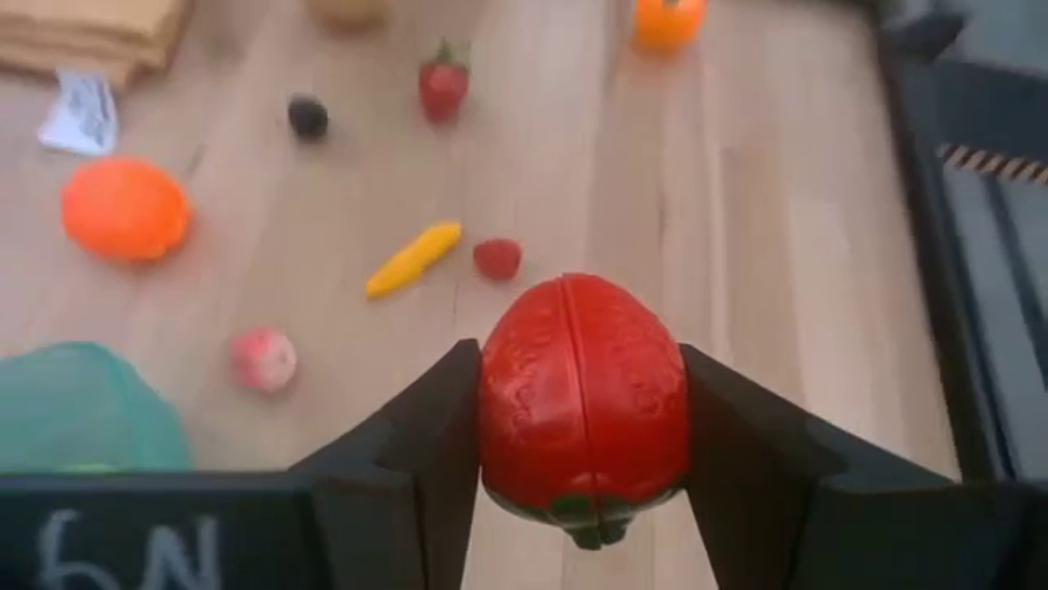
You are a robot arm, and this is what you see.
(1) Estimate the red fruit near 496,253's real width, not how big it looks in the image.
Solution: 27 millimetres
(2) the red strawberry near 446,72, width
Solution: 31 millimetres
(3) I'm curious how long the red strawberry near 446,72 is.
Solution: 49 millimetres
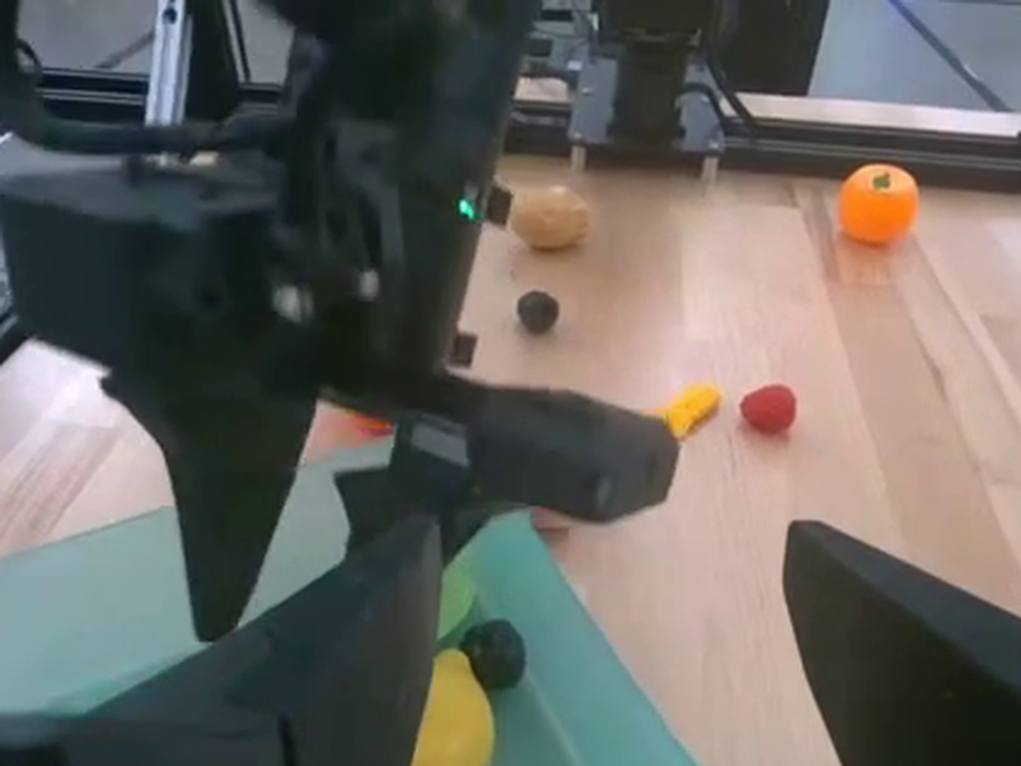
(4) Estimate the orange toy fruit near 881,186's real width, not how big it looks in the image.
Solution: 50 millimetres
